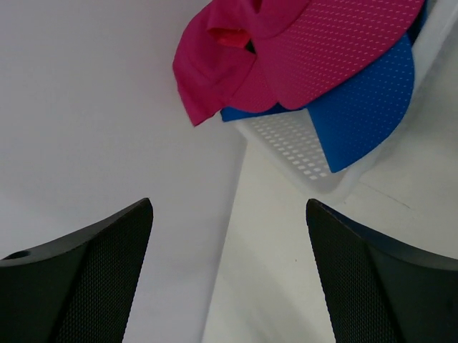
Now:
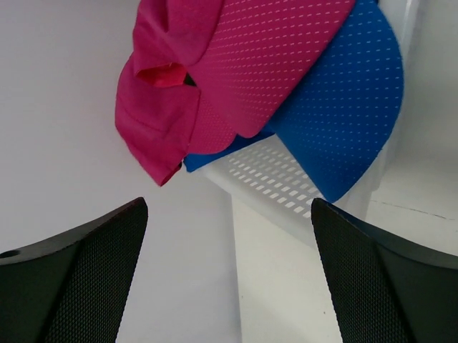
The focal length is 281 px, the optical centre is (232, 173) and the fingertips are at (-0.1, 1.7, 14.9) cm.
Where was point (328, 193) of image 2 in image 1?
[333, 166]
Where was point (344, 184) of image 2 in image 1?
[348, 160]
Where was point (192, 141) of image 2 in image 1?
[235, 97]
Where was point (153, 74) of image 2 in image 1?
[220, 32]
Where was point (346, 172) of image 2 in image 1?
[351, 153]
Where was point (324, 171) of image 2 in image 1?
[336, 150]
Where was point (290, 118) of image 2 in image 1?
[326, 104]
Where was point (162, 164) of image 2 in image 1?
[202, 109]
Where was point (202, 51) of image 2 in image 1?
[275, 33]
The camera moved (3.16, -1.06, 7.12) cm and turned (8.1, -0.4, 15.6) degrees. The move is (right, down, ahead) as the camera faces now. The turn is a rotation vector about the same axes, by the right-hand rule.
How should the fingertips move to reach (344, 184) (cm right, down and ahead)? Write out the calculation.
In image 1: (348, 160)
Lens distortion: small
Without the rotation = (348, 160) rotated by (-8.1, 0.4, -15.6) degrees = (347, 168)
Shift in y = 168 − 184 = -16 px
Pixels from centre = 168 − 173 = -5 px
Depth = (focal length × move down − pixels from centre × move ahead) / shift = (281 × (-1.06) − (-5) × 7.12) / (-16) = (-297.86 − (-35.6)) / (-16) = -262.26 / (-16) = 16.4 cm
Right of the camera = (x − centre x) × depth / focal length = (344 − 232) × 16.4 / 281 = 6.5 cm
Down from the camera = (y − centre y) × depth / focal length = (184 − 173) × 16.4 / 281 = 0.6 cm
Offset = (right, down, depth) − fingertips = (6.5, 0.6, 16.4) − (-0.1, 1.7, 14.9) = (6.6, -1.1, 1.5) cm
Between the fingers? no
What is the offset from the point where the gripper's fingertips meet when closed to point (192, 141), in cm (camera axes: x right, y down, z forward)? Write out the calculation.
In image 1: (235, 97)
Lens distortion: small
Without the rotation = (235, 97) rotated by (-8.1, 0.4, -15.6) degrees = (222, 140)
Shift in x = 222 − 192 = 30 px
Pixels from centre = 222 − 232 = -10 px
Depth = (focal length × move right − pixels from centre × move ahead) / shift = (281 × 3.16 − (-10) × 7.12) / 30 = (887.96 − (-71.2)) / 30 = 959.16 / 30 = 32.0 cm
Right of the camera = (x − centre x) × depth / focal length = (192 − 232) × 32.0 / 281 = -4.6 cm
Down from the camera = (y − centre y) × depth / focal length = (141 − 173) × 32.0 / 281 = -3.6 cm
Offset = (right, down, depth) − fingertips = (-4.6, -3.6, 32.0) − (-0.1, 1.7, 14.9) = (-4.5, -5.3, 17.1) cm
Between the fingers? no
